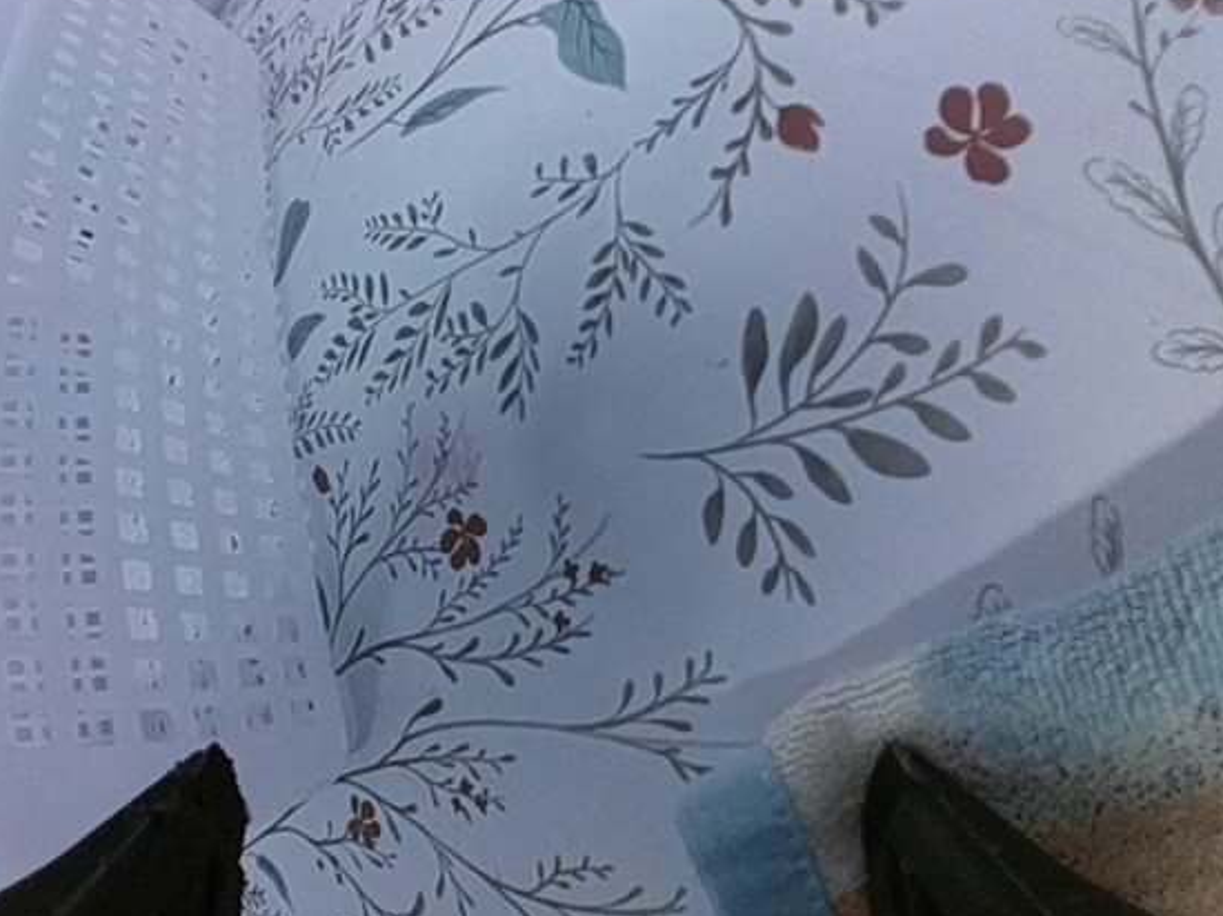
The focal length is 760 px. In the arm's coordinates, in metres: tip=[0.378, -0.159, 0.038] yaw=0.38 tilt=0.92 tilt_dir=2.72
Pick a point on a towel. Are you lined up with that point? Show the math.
Towel: at (1104, 717)
Spot straight below the gripper: (694, 748)
Error right in the picture ≈ 0.066 m
Error up in the picture ≈ 0.009 m
Picture right, in the arm's axes = (cos(yaw), sin(yaw)) = (cos(0.38), sin(0.38)) = (0.929, 0.371)
Picture up, in the arm's axes = (-sin(yaw), cos(yaw)) = (-0.371, 0.929)
Move = error right · picture right + error up · picture up = 0.066 · (0.929, 0.371) + 0.009 · (-0.371, 0.929) = (0.058, 0.033) m
Target = tip + move = (0.378, -0.159) + (0.058, 0.033) = (0.436, -0.126) m
Distance to move = √(0.058² + 0.033²) = 0.067 m
Lined up (within 0.02 m)? 0.067 ≥ 0.02, so no
